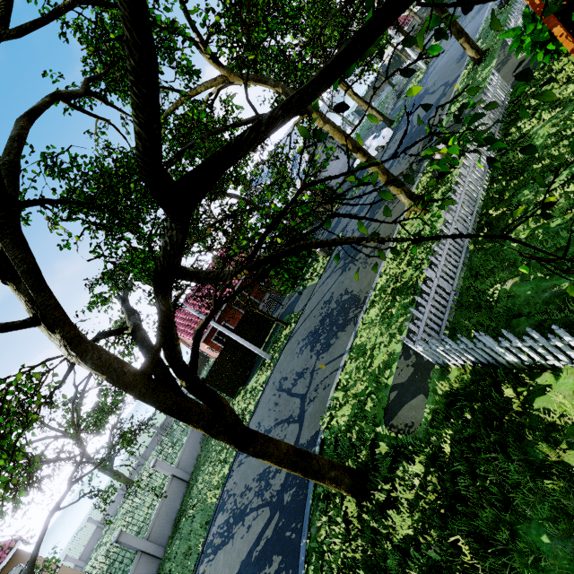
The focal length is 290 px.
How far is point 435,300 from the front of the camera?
8.04m

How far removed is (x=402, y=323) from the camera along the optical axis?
8.69m

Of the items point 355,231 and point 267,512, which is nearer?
point 267,512

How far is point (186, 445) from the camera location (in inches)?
757

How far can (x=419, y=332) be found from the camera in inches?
259

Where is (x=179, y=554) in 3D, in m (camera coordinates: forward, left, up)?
(12.45, 4.65, -11.61)

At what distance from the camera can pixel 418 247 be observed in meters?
10.5

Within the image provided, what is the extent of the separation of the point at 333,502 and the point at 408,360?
13.3ft

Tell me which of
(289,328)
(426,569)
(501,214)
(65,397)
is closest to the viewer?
(426,569)

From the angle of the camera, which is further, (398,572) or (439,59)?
(439,59)

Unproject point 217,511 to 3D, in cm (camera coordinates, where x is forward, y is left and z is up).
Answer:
(1224, 296, -958)

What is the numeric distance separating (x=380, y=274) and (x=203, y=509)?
13486mm

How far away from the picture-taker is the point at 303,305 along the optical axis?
18812 mm

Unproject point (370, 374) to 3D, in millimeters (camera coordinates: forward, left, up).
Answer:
(8672, -2534, -2642)

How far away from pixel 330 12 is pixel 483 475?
2321 cm

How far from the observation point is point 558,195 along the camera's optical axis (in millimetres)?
6402

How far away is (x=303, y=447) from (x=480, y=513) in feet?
20.0

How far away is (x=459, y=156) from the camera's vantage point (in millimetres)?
11875

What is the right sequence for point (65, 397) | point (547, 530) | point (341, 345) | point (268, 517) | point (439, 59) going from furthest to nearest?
1. point (439, 59)
2. point (341, 345)
3. point (268, 517)
4. point (65, 397)
5. point (547, 530)

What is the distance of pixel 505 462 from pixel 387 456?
2.70m

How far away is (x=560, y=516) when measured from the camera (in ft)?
11.7

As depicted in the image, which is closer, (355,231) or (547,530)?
(547,530)

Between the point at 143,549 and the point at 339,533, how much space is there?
13.4 metres
